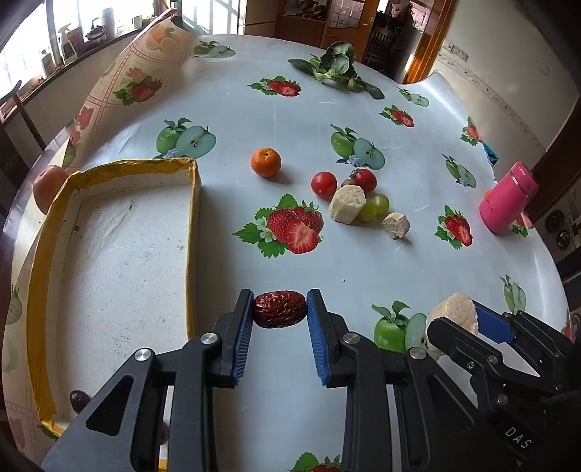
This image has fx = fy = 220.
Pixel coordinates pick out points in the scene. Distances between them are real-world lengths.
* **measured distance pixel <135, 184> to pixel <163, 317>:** 163 millimetres
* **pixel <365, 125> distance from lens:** 333 millimetres
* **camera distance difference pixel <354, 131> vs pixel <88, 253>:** 133 millimetres
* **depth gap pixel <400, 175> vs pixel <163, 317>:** 125 millimetres
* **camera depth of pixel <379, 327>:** 186 millimetres
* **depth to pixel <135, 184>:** 226 millimetres
